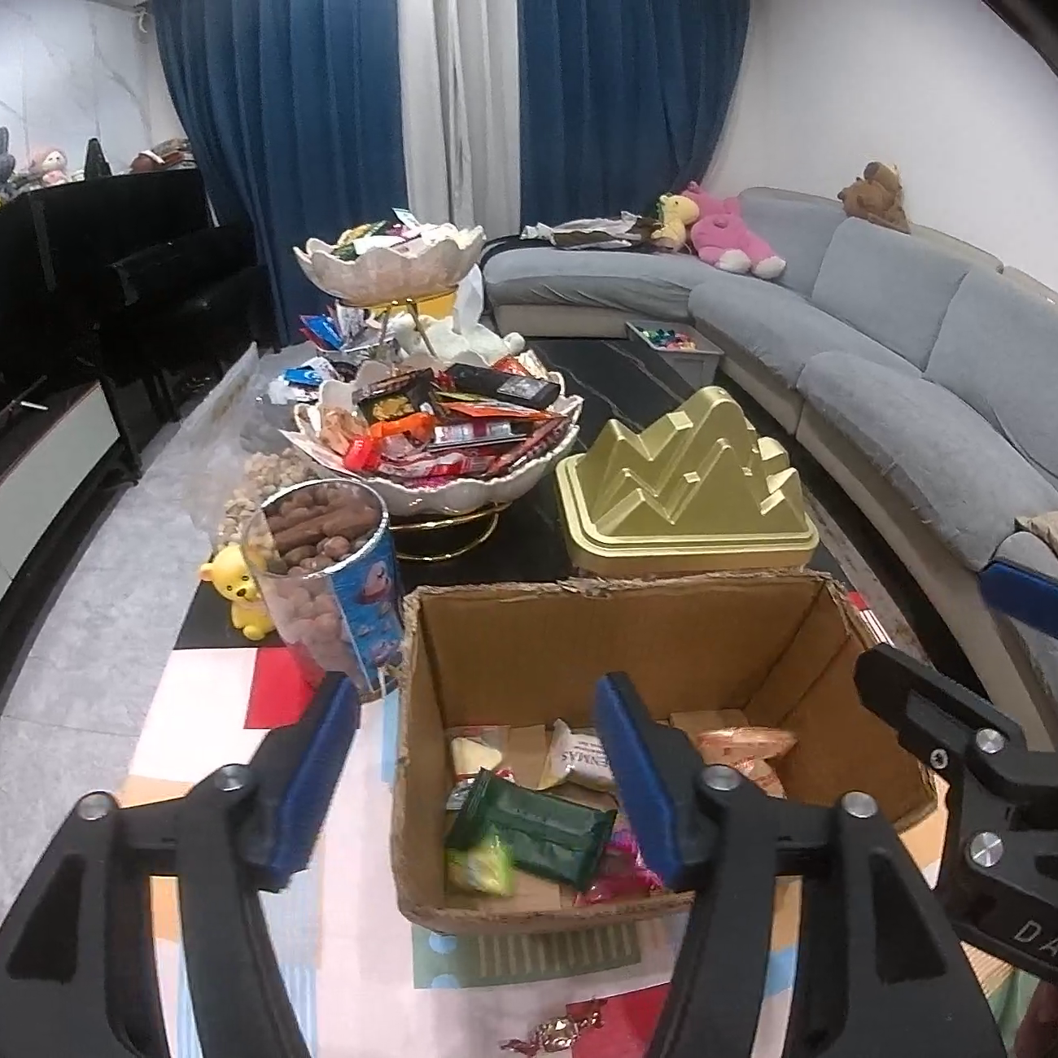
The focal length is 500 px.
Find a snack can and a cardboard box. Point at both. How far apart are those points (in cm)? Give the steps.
Snack can: at (338, 615), depth ≈ 29.6 cm
Cardboard box: at (767, 648), depth ≈ 27.5 cm
Gap across the image ≈ 26.9 cm
Depth gap = 29.6 - 27.5 = 2.1 cm
Straight-line distance = √(gap across the image² + depth gap²) = √(26.9² + 2.1²) = 27.0 cm
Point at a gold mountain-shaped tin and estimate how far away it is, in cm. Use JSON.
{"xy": [695, 494], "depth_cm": 31.7}
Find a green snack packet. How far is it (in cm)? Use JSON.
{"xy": [555, 839], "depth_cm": 25.2}
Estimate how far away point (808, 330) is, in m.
1.088
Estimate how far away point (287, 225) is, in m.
1.911
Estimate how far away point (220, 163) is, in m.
1.677
